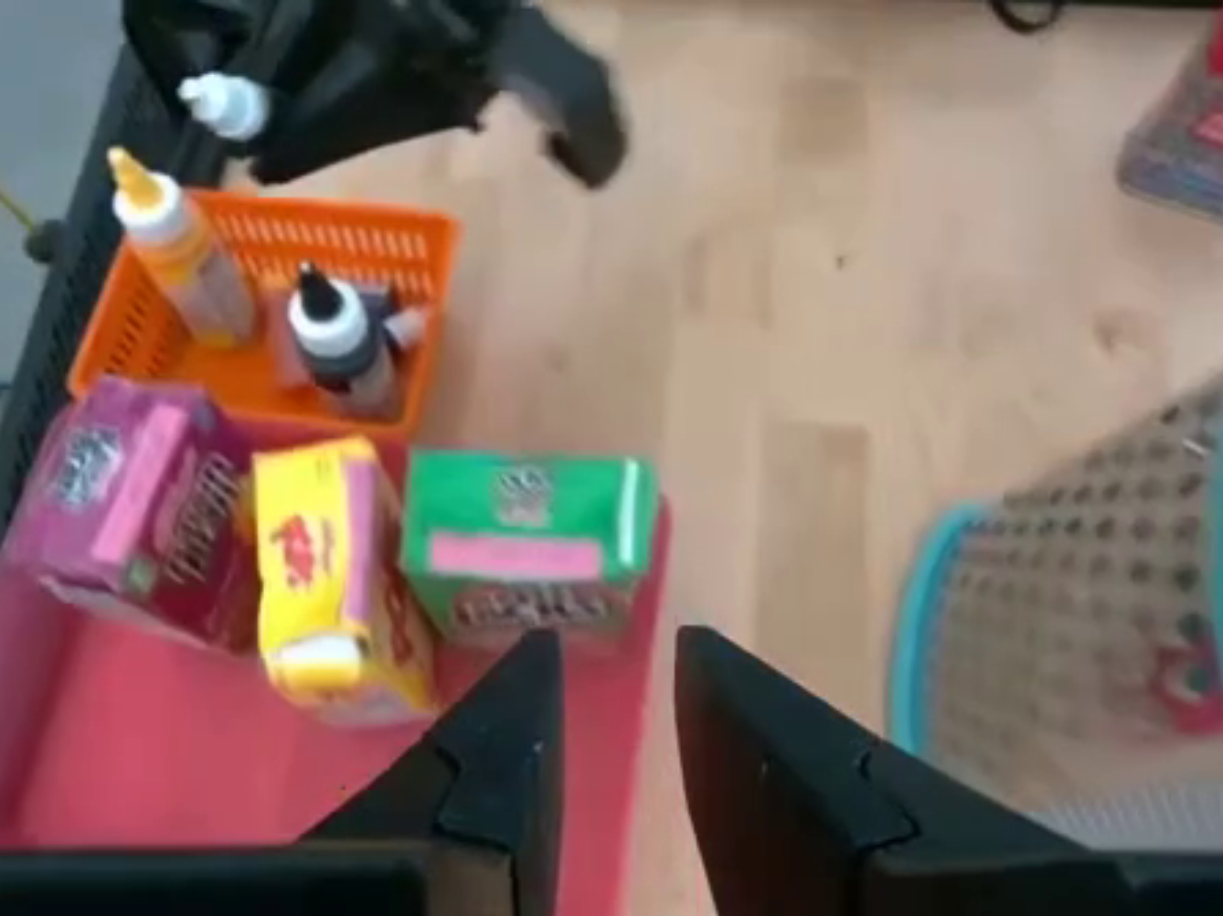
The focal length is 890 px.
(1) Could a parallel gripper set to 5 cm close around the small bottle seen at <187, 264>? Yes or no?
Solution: yes
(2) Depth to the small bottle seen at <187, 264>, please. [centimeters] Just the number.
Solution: 38
